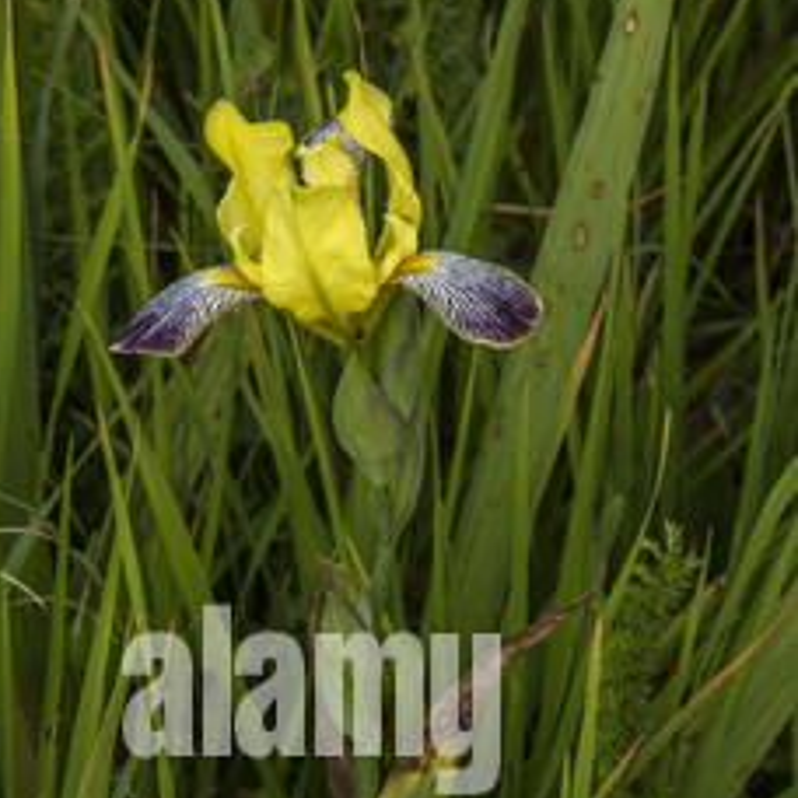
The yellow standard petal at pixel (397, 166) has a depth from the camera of 0.541 m.
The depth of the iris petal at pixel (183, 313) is 0.542 m.
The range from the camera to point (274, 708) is 0.602 m.
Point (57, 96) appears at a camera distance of 0.672 m.
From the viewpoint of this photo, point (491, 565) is 0.600 m away.
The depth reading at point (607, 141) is 0.596 m.
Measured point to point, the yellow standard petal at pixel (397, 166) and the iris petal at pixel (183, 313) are 0.040 m apart.
